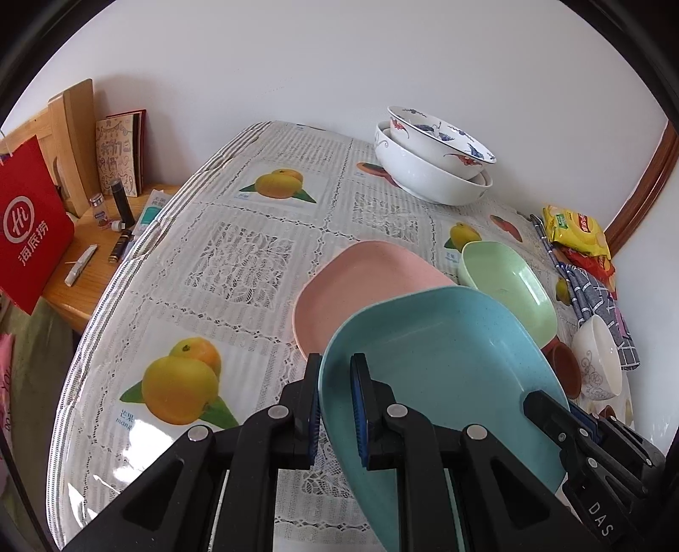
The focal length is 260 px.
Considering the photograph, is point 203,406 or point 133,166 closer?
point 203,406

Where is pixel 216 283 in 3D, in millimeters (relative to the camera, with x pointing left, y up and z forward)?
(95, 10, 194)

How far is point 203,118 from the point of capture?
0.40m

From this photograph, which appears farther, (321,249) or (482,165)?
(482,165)

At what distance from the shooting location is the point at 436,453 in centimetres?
5.9

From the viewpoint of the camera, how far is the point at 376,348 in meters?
0.14

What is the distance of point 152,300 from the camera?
17.0 cm

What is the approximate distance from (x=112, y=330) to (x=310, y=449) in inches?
7.20

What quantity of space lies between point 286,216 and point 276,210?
14mm

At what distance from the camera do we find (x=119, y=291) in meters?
0.17

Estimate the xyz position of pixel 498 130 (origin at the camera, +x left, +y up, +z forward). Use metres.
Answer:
(-0.324, 0.328, 0.366)

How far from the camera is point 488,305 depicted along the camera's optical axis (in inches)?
5.81

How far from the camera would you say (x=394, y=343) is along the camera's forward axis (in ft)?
0.46

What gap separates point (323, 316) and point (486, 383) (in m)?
0.12

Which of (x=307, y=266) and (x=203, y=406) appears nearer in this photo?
(x=203, y=406)

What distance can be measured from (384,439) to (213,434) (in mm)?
54

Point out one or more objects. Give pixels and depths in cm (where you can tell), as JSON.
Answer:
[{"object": "pink plate", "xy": [364, 284], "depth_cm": 21.6}, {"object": "teal plate", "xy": [445, 361], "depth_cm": 14.3}, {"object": "red bag", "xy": [30, 229]}, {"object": "green plate", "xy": [509, 284], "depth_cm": 29.2}]

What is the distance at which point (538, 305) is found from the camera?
265 millimetres
